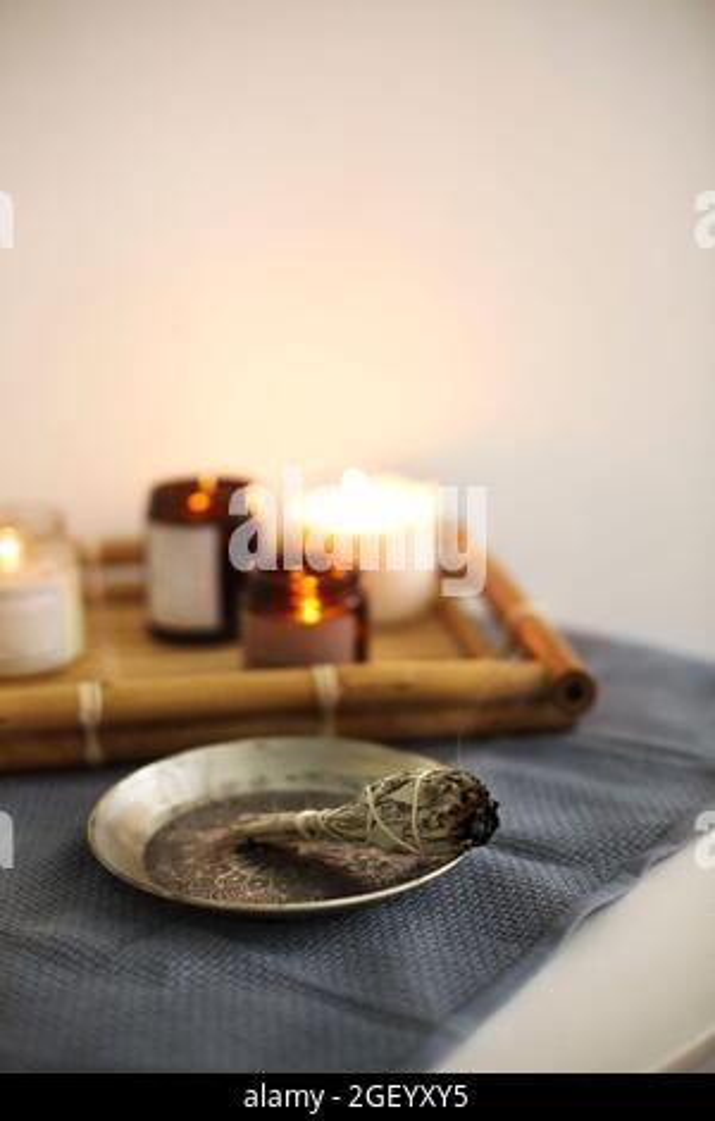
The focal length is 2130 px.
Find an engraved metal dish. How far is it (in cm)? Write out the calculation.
Position in the image: (251, 781)
Edge pixels: (89, 824), (461, 857)
Size in the image = sqrt((461 - 89)^2 + (857 - 824)^2) = 373 px
Real size: about 16.3 cm
Distance = focal length * real size / size in the image = 2130 * 16.3 / 373 = 93.1 cm
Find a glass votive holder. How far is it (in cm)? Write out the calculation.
Position in the image: (191, 559)
Edge pixels: (191, 640), (194, 478)
Size in the image = sqrt((194 - 191)^2 + (640 - 478)^2) = 162 px
Real size: about 8.5 cm
Distance = focal length * real size / size in the image = 2130 * 8.5 / 162 = 111.8 cm
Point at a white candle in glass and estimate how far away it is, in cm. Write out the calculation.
Position in the image: (380, 537)
Edge pixels: (342, 480), (427, 607)
Size in the image = sqrt((427 - 342)^2 + (607 - 480)^2) = 153 px
Real size: about 8.3 cm
Distance = focal length * real size / size in the image = 2130 * 8.3 / 153 = 115.5 cm
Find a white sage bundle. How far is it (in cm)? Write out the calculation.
Position in the image: (394, 816)
Edge pixels: (232, 831), (496, 807)
Size in the image = sqrt((496 - 232)^2 + (831 - 807)^2) = 265 px
Real size: about 10.9 cm
Distance = focal length * real size / size in the image = 2130 * 10.9 / 265 = 87.6 cm
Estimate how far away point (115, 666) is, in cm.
108.7
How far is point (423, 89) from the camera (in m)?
1.187
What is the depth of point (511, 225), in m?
1.216
